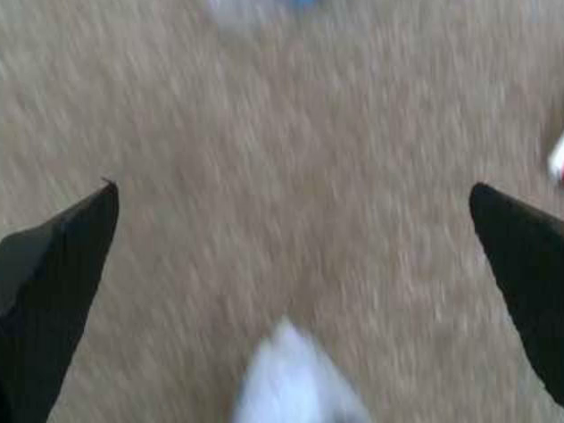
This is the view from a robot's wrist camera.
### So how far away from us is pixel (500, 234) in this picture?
4.5 inches

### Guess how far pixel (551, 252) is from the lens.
3.8 inches

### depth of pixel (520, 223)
4.2 inches

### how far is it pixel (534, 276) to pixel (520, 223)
0.4 inches

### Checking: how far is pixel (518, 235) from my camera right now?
4.2 inches

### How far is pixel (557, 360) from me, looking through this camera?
3.8 inches

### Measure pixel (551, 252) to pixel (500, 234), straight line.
0.7 inches

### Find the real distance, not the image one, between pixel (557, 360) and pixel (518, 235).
0.9 inches

